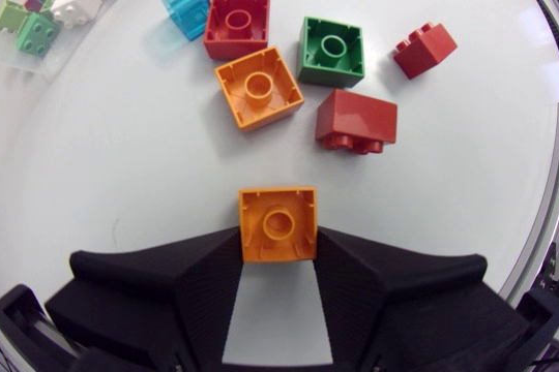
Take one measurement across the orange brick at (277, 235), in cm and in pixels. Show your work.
True span ≈ 3.2 cm
Edge pixels: (276, 188), (279, 261)
Apparent span = sqrt((279 - 276)^2 + (261 - 188)^2) = 73 px
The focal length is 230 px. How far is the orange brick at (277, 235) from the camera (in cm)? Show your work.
Distance = focal length * true span / apparent span = 230 * 3.2 / 73 = 10.1 cm
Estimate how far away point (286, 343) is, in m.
0.124
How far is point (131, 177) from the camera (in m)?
0.117
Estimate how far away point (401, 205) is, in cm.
12.9
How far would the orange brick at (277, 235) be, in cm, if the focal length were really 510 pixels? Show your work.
Distance = focal length * true span / apparent span = 510 * 3.2 / 73 = 22.4 cm
